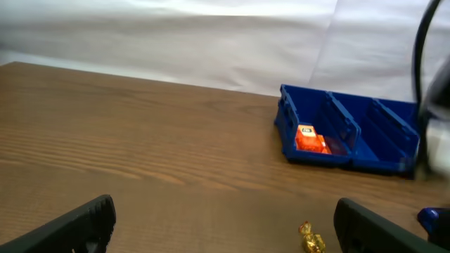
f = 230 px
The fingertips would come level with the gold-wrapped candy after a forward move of 0.11 m.
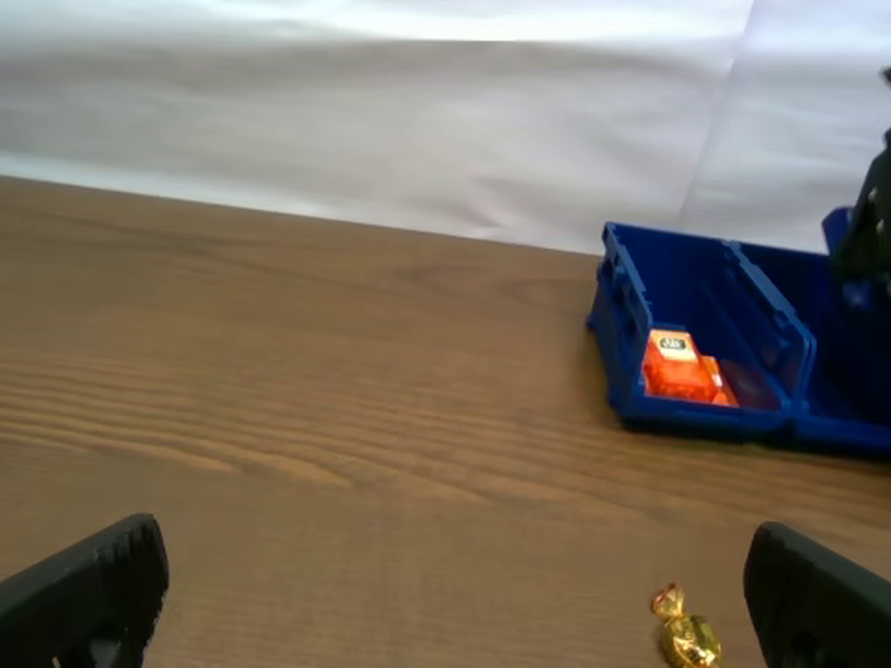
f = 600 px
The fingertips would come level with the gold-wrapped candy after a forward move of 0.11 m.
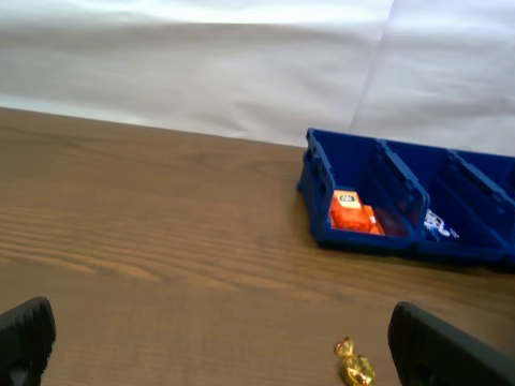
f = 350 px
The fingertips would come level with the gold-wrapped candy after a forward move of 0.11 m.
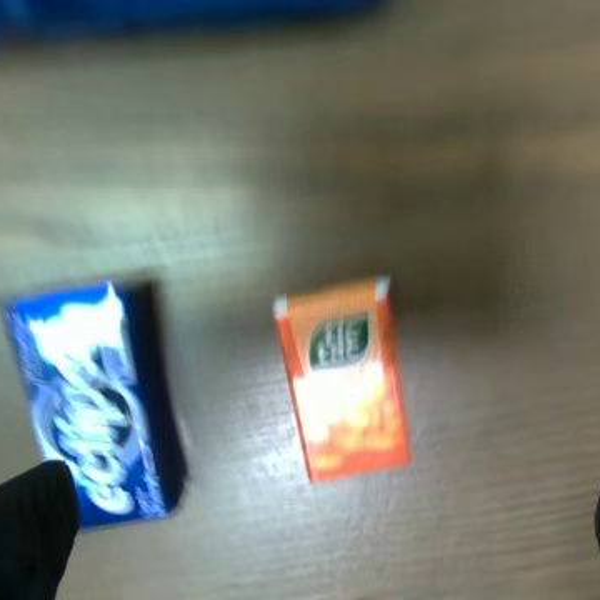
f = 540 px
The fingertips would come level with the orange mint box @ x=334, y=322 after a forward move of 0.09 m.
